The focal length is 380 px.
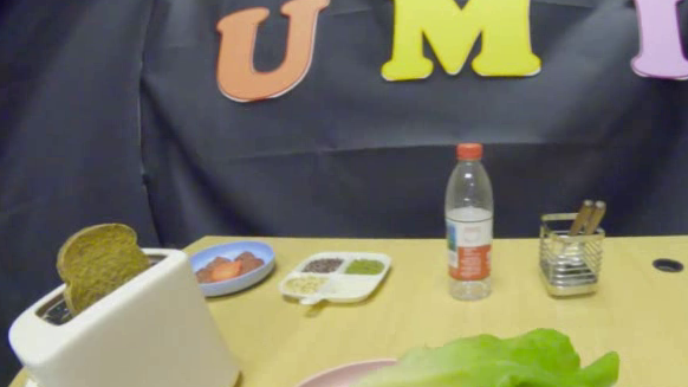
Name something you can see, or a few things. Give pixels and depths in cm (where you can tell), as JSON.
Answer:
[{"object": "cream toaster", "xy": [127, 372]}, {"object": "divided condiment tray", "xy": [336, 277], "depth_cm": 58.4}, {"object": "wire holder", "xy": [571, 258]}, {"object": "water bottle", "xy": [469, 220]}, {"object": "leafy greens", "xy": [512, 374]}]

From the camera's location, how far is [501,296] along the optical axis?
47.7 centimetres

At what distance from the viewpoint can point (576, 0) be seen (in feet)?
2.15

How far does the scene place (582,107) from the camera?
0.69 meters

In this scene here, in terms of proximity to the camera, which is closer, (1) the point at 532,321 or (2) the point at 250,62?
(1) the point at 532,321

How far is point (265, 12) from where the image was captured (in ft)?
2.94

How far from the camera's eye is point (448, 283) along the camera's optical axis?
1.655 feet

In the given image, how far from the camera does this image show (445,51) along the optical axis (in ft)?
2.58

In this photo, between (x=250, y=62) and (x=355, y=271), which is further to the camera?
(x=250, y=62)

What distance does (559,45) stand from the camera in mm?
695

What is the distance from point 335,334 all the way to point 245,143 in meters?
0.64

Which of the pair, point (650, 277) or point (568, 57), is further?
point (568, 57)

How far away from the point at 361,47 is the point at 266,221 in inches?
20.32

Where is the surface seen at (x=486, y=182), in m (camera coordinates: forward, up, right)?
(0.458, 0.017, 0.179)

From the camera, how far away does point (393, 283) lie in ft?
1.87

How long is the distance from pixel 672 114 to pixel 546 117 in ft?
1.03

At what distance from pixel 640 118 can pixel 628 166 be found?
0.441ft

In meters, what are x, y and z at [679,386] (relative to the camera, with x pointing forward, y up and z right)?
(0.208, -0.215, 0.295)
